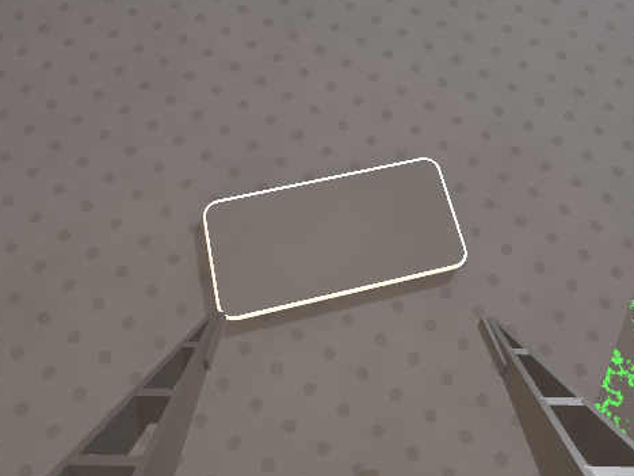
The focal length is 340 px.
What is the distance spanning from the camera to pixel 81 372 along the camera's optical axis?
19.4cm

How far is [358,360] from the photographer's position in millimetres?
194

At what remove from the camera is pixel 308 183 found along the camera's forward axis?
0.208 metres

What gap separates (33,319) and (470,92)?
30.3 centimetres

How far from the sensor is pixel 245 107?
22.8 cm

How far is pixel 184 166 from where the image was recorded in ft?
0.720

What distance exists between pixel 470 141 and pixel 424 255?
8.7 cm

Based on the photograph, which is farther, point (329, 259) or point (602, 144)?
point (602, 144)

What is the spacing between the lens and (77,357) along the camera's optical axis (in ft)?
0.642

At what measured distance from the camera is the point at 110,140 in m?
0.223

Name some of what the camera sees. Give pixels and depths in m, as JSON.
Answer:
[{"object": "phone", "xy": [331, 238], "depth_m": 0.201}]

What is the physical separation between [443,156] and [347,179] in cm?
6.7

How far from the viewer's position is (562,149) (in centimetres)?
22.1

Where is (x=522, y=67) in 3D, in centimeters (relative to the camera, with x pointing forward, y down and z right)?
(23.4, -12.0, 14.4)

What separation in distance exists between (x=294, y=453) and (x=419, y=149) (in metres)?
0.192

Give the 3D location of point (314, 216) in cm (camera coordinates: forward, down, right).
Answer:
(20.3, -1.3, -0.1)

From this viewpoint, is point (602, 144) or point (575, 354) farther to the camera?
point (602, 144)
